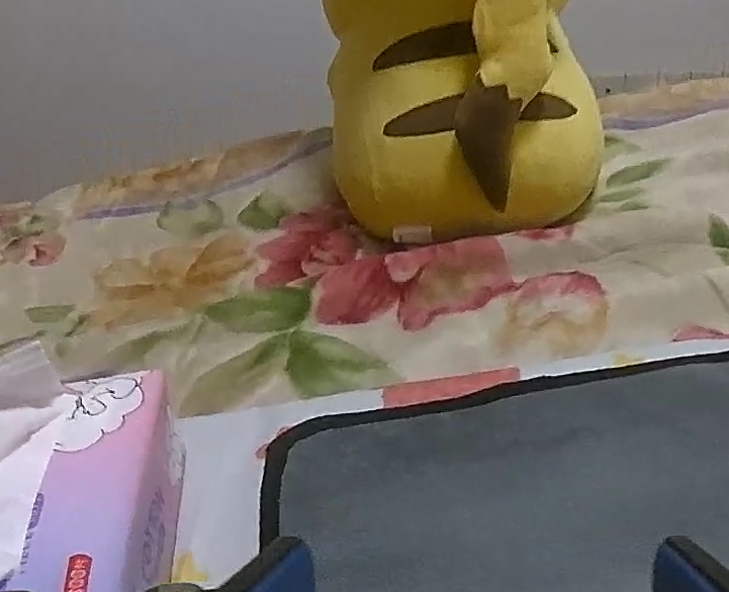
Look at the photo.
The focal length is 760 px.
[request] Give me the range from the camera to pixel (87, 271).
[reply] approximately 67.9 centimeters
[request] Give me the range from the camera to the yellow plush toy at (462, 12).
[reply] approximately 55.5 centimeters
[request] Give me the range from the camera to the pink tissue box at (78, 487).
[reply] approximately 28.3 centimeters
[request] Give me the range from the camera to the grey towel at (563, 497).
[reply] approximately 30.8 centimeters
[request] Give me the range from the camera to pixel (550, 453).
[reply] approximately 33.8 centimeters
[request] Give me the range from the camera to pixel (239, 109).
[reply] approximately 157.6 centimeters
